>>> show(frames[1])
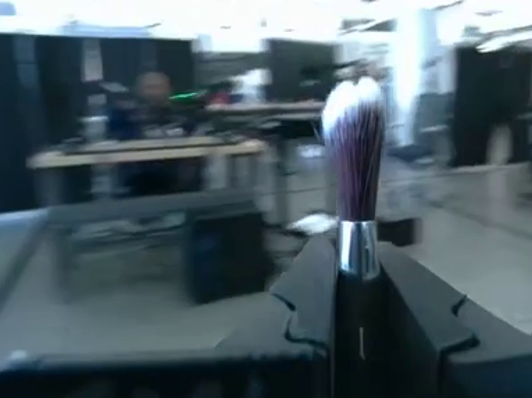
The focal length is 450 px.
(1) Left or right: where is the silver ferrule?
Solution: right
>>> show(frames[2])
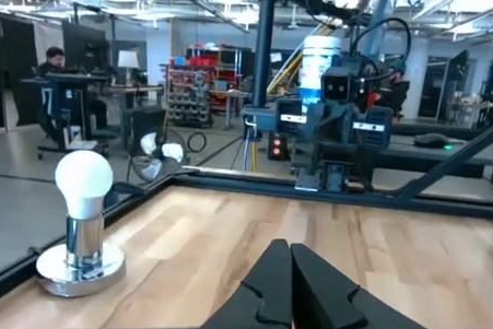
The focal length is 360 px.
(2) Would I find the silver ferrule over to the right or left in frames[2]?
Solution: left
